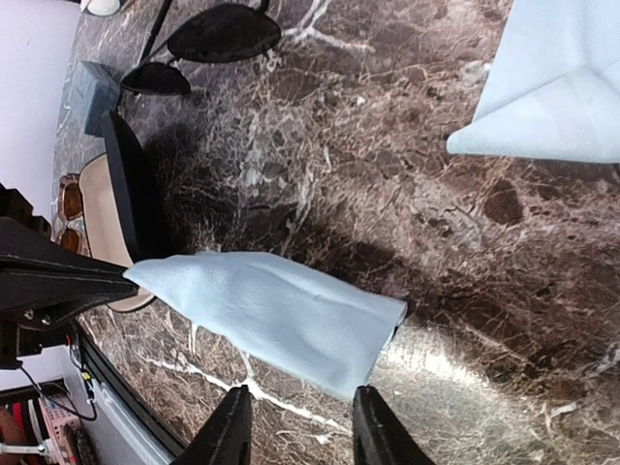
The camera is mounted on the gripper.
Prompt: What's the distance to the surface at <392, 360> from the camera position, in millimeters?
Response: 139 millimeters.

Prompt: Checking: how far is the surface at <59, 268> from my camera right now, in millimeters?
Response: 131 millimeters.

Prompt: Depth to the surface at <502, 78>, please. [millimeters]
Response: 104 millimeters.

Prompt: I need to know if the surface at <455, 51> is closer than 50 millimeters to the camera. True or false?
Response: False.

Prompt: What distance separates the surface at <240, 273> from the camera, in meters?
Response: 0.135 meters.

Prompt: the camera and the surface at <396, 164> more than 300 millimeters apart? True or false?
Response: False.

